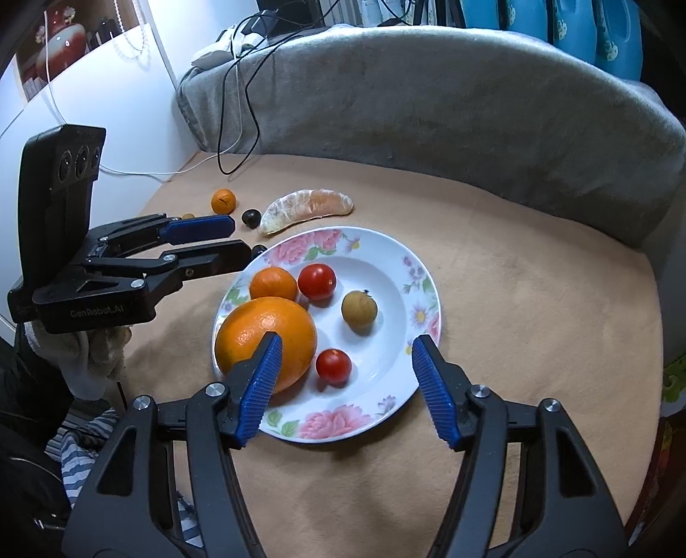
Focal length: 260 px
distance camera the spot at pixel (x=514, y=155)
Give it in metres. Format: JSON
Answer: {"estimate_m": 0.222}
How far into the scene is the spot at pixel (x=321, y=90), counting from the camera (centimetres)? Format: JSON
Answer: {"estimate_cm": 28.1}
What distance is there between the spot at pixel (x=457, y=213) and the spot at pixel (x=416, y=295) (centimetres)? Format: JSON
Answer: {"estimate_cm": 13.0}
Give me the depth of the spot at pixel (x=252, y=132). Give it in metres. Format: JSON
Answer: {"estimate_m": 0.410}
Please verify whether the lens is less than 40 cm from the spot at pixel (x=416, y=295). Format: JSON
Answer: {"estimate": true}
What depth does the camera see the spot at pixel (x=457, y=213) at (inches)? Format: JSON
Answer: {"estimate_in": 10.4}
